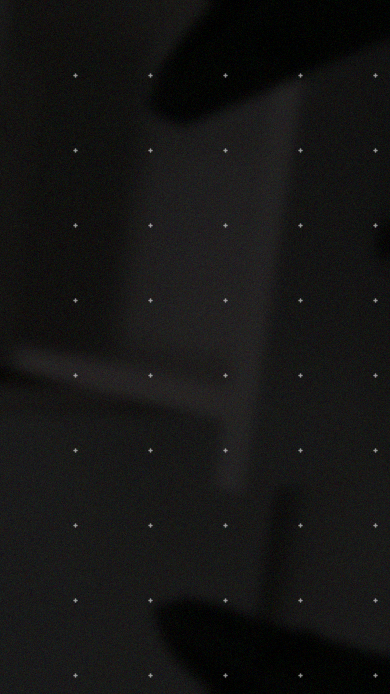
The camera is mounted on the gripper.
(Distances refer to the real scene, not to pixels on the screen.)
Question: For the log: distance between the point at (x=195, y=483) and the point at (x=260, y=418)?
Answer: 365 mm

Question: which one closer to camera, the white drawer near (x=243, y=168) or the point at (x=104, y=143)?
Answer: The white drawer near (x=243, y=168)

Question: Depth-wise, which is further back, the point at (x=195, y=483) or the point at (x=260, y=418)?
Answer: The point at (x=195, y=483)

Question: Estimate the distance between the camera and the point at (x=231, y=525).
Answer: 709 mm

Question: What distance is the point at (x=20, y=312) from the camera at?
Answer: 702 mm

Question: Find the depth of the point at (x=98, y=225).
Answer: 640 mm

